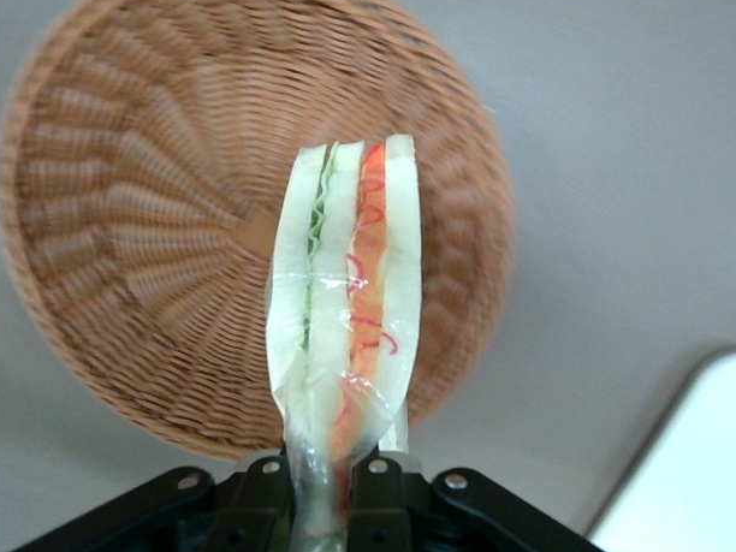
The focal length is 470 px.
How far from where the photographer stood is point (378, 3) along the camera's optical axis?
0.220 metres

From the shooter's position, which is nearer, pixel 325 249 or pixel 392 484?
pixel 392 484

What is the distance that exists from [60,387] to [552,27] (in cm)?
42.9

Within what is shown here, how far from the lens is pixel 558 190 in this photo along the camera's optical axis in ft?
0.972

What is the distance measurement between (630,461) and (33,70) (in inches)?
18.13

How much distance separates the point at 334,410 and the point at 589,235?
0.235 metres

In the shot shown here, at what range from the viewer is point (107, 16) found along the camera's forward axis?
0.772ft

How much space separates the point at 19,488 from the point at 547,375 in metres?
0.443

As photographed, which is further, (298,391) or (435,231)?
(435,231)

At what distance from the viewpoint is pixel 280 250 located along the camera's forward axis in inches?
6.38

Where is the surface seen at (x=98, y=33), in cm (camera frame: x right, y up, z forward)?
(-13.9, 12.5, 24.1)

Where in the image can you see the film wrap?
[301, 407]

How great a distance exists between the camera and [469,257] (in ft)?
0.878

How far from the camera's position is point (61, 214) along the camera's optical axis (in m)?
0.290

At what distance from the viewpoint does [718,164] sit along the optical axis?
0.935 ft

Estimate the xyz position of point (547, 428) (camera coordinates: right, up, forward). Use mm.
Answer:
(135, -115, 346)

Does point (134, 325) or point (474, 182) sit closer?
point (474, 182)

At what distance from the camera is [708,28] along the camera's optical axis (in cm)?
26.5
